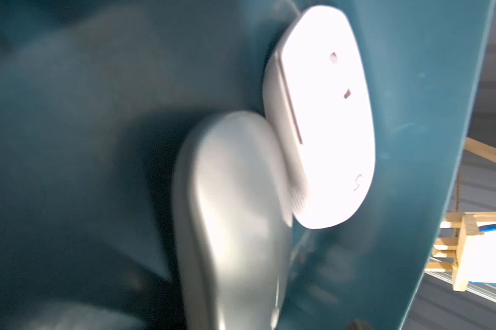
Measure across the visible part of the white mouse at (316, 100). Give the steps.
True size: about 8.4 cm
Opposite edges: (299, 18), (342, 222)
Apparent size = sqrt((342 - 299)^2 + (222 - 18)^2) = 208 px
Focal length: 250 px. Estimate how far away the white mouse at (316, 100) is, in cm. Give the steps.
Depth = focal length * true size / apparent size = 250 * 8.4 / 208 = 10.1 cm
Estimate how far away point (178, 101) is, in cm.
7.8
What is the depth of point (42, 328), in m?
0.066
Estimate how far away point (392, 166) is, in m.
0.146
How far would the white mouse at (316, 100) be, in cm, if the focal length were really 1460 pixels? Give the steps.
Depth = focal length * true size / apparent size = 1460 * 8.4 / 208 = 59.0 cm
